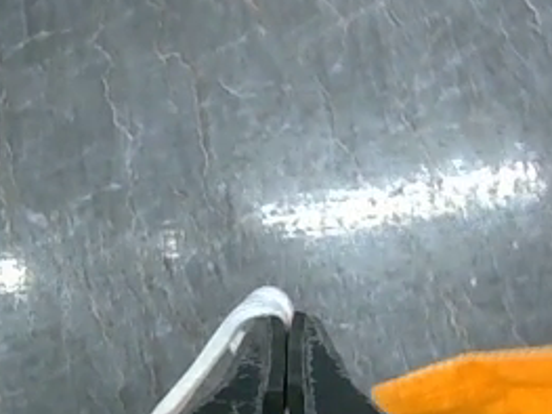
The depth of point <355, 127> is 11.3in.
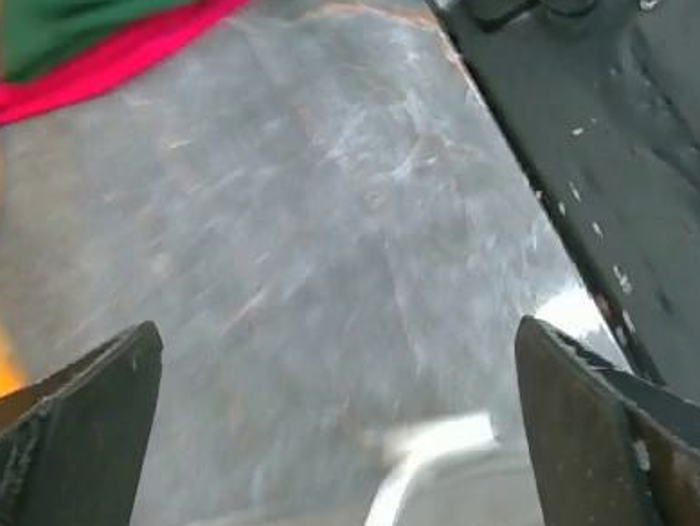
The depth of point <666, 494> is 3.2in.
